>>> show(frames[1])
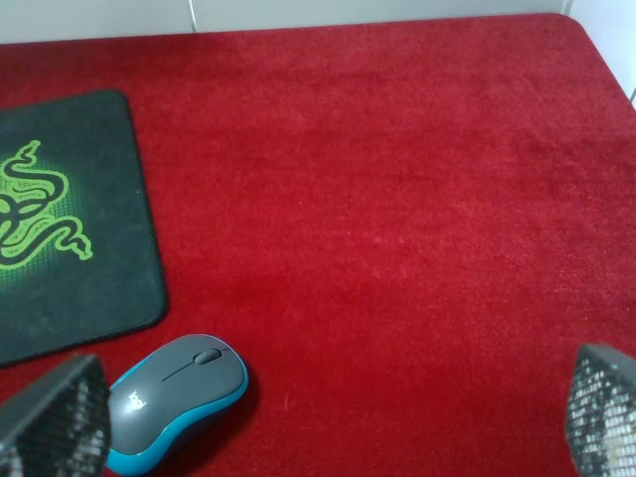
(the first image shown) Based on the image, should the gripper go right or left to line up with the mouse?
left
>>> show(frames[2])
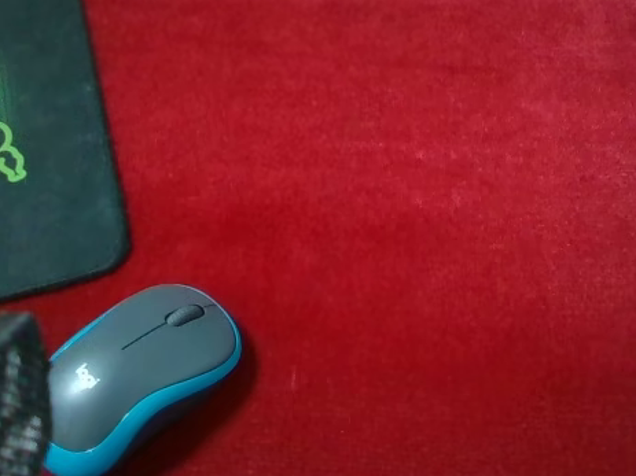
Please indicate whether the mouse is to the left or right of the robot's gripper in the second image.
left
